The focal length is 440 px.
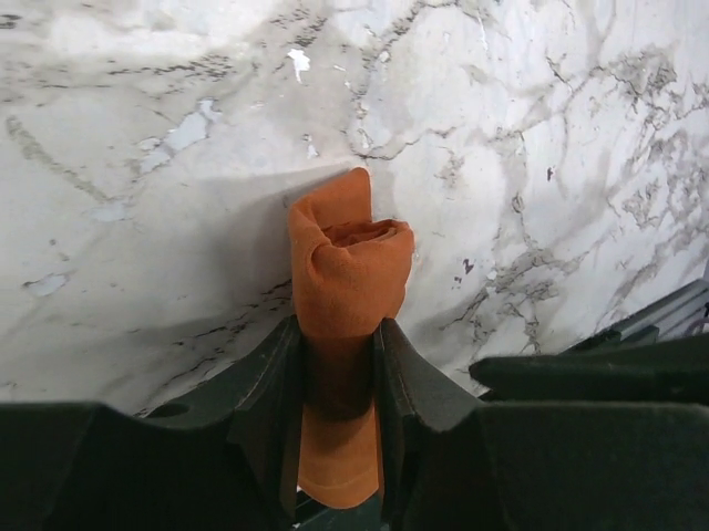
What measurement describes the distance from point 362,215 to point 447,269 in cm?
7.6

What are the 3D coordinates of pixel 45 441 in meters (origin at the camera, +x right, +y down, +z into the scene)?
(-0.023, 0.013, 0.031)

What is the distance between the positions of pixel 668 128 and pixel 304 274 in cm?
36.2

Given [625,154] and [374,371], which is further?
[625,154]

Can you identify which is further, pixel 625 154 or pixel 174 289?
pixel 625 154

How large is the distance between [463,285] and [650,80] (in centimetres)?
21.2

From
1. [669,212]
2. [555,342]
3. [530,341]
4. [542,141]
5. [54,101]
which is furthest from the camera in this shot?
[669,212]

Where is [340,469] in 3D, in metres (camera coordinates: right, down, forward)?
(-0.006, 0.067, 0.147)

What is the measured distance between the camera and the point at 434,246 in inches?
7.99

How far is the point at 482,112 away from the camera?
0.195 meters

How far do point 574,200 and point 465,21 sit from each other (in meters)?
0.152

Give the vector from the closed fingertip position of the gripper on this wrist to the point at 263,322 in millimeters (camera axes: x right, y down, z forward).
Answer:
(-27, 0, 6)

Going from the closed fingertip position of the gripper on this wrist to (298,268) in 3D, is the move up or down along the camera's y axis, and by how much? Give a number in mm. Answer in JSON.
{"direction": "up", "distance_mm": 20}

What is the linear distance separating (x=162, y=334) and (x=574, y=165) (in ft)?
0.810

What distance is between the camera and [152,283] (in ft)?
0.417

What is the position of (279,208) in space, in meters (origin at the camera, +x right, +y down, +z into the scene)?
(-0.026, -0.021, 0.146)

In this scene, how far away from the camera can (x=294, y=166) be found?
5.69 inches

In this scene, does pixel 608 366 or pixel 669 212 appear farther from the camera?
pixel 669 212

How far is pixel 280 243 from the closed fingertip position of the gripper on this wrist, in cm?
3.5

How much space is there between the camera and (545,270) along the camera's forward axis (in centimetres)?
28.1

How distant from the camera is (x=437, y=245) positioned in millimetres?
203

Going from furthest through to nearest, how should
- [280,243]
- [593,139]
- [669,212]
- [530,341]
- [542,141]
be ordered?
[669,212]
[530,341]
[593,139]
[542,141]
[280,243]

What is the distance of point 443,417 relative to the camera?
1.49 inches

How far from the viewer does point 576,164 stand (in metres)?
0.265

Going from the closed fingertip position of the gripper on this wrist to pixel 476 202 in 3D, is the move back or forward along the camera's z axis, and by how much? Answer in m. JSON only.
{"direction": "forward", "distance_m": 0.064}

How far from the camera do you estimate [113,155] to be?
0.111 meters
